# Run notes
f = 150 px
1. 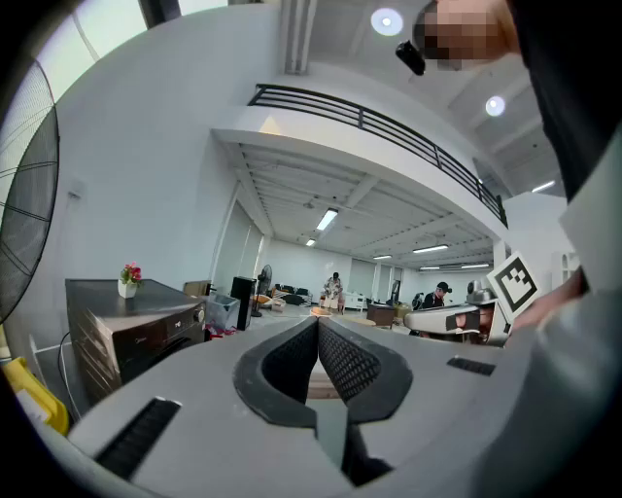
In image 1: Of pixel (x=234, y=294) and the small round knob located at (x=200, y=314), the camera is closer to the small round knob located at (x=200, y=314).
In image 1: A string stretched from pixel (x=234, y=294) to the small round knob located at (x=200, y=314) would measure 2.36 m.
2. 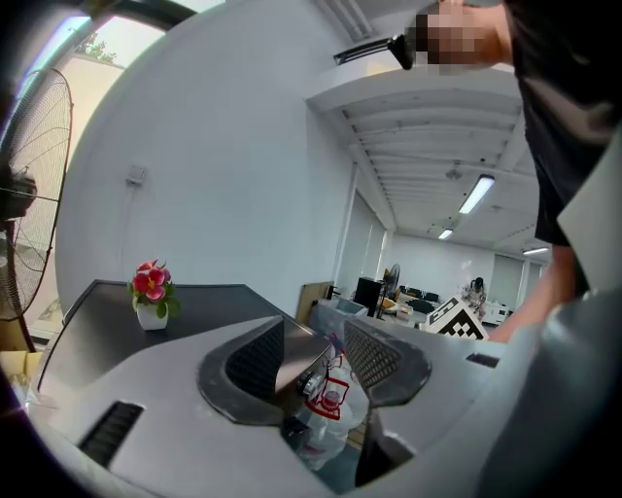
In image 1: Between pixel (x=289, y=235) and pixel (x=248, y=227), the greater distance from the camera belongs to pixel (x=289, y=235).
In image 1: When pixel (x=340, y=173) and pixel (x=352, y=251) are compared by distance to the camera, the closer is pixel (x=340, y=173).
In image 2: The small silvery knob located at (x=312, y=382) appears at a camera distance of 0.25 m.
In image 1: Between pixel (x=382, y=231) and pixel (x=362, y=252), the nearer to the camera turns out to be pixel (x=382, y=231).
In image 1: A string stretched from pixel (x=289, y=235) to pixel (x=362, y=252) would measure 3.24 m.
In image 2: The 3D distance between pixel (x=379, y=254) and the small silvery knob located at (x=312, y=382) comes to 5.26 m.
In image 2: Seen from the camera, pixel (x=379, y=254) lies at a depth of 4.98 m.
